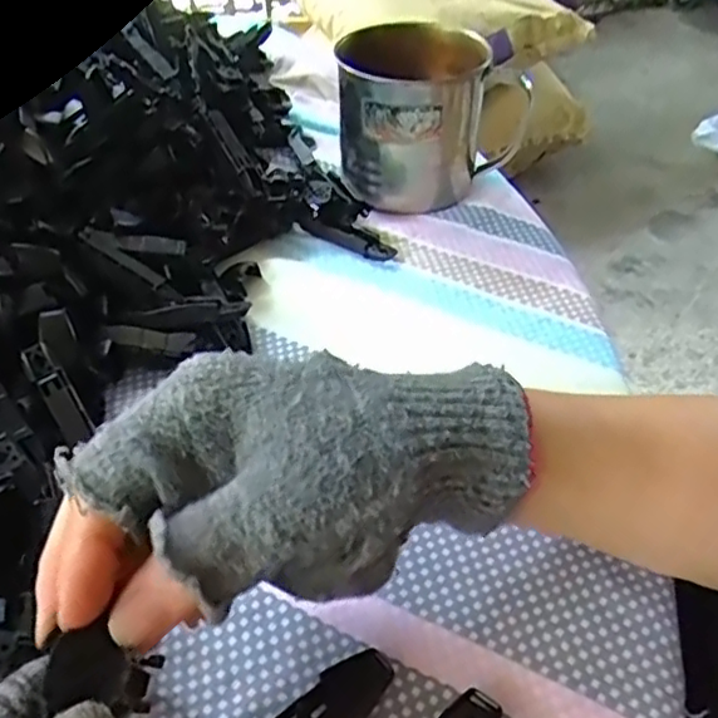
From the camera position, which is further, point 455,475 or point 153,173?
point 153,173

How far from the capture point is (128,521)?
0.636ft

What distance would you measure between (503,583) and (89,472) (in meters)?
0.167

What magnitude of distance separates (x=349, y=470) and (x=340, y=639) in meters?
0.105

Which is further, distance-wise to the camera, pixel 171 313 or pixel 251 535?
pixel 171 313

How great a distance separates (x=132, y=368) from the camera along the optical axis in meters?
0.377

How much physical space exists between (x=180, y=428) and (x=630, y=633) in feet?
0.602

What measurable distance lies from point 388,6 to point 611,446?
1686 mm

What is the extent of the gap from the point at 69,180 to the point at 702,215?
5.871 ft

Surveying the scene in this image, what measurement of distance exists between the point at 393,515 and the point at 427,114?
29.2 centimetres

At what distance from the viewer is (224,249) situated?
0.429 metres

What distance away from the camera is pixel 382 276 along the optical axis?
1.393 feet

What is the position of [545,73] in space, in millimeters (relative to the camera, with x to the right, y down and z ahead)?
(468, -717, 1846)

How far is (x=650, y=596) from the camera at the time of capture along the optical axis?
280mm

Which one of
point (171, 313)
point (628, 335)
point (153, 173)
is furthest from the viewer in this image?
point (628, 335)

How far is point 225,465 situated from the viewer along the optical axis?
0.674 ft

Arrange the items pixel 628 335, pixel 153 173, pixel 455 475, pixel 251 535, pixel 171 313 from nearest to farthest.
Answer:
pixel 251 535 < pixel 455 475 < pixel 171 313 < pixel 153 173 < pixel 628 335

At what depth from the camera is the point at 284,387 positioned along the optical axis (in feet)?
0.680

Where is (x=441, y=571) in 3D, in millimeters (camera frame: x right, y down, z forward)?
(32, 84, 289)

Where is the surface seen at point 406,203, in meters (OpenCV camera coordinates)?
(0.030, -0.100, 0.473)

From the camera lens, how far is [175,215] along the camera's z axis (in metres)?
0.407

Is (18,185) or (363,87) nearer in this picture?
(18,185)

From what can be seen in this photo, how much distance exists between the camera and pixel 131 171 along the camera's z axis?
1.342 feet
